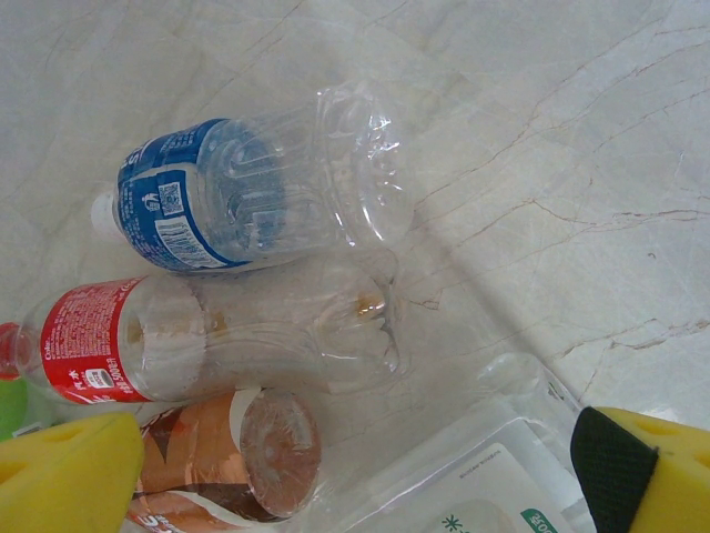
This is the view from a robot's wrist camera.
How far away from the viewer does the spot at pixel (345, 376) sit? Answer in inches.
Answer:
~6.8in
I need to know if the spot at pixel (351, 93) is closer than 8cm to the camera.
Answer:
no
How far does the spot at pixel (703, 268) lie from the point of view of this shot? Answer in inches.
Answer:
~6.9in
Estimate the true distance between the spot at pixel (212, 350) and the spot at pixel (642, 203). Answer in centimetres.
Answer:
~19.3cm
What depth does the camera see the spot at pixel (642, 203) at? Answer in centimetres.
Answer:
~17.9cm
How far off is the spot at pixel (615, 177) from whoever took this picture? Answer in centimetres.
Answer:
~18.1cm
